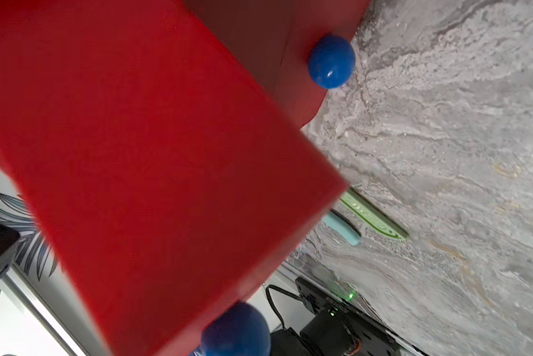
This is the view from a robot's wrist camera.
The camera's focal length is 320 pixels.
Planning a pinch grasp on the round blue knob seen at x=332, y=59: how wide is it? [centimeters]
3.0cm.
